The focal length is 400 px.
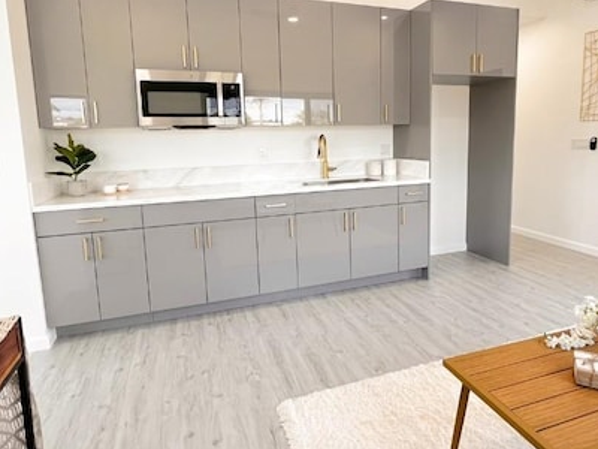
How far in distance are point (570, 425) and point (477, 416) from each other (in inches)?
31.2

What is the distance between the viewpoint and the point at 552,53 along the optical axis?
4184 millimetres

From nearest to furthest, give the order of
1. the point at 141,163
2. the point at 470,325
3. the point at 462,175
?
the point at 470,325
the point at 141,163
the point at 462,175

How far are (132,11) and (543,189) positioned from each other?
4.63m

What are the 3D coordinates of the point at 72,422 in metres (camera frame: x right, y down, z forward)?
(-1.06, 0.93, 2.10)

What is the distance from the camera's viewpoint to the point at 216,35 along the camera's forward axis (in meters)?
3.01

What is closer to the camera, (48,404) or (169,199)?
(48,404)

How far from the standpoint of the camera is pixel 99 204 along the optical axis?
272cm

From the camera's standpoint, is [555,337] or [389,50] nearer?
[555,337]

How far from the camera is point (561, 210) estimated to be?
437 centimetres

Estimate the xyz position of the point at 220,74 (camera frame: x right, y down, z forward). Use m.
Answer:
(-0.59, -1.17, 3.04)

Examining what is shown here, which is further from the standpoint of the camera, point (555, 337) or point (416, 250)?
point (416, 250)

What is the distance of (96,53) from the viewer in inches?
111

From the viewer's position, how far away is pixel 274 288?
323 centimetres

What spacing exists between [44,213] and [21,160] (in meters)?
0.35

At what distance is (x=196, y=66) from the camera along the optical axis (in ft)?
9.89

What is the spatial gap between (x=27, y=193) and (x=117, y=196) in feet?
1.78

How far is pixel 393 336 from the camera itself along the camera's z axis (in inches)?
106

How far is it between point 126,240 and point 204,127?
3.29 ft

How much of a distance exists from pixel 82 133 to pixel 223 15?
1.41m

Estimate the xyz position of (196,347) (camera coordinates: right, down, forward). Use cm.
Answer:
(-64, 77, 271)

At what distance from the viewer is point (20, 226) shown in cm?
263

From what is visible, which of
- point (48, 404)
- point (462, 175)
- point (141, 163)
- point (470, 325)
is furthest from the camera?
point (462, 175)
